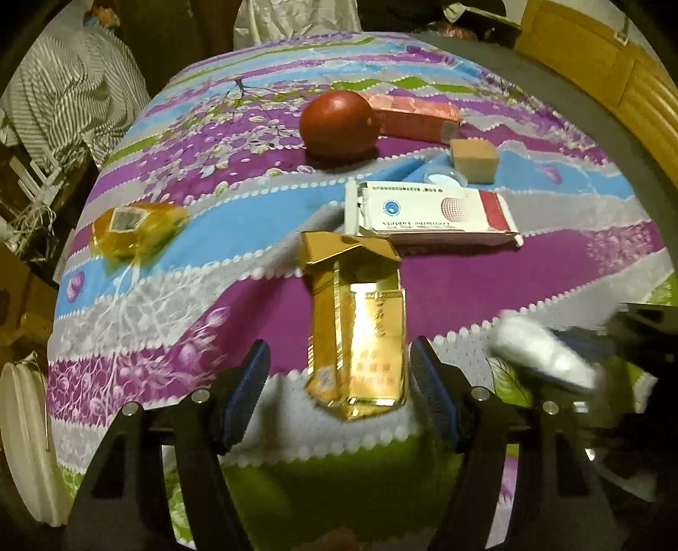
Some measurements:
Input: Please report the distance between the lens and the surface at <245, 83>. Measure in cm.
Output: 37.5 cm
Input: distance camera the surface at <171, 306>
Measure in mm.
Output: 158 mm
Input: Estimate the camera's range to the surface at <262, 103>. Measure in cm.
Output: 30.9 cm
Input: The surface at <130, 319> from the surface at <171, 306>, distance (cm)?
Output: 4.4 cm
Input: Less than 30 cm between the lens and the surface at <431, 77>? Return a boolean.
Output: False
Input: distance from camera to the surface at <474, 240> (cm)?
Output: 16.9 cm
